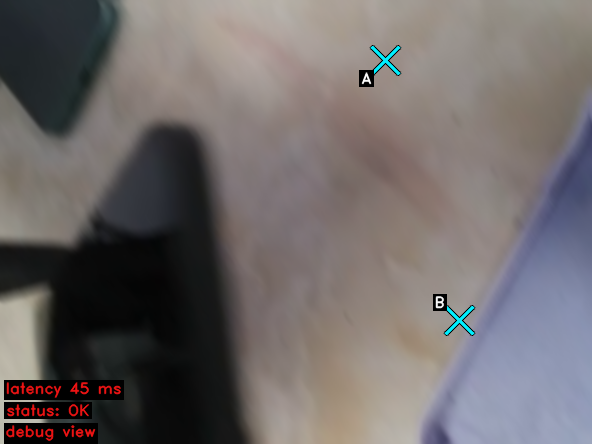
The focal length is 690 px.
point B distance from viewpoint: 192 mm.
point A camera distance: 216 mm.
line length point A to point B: 85 mm.
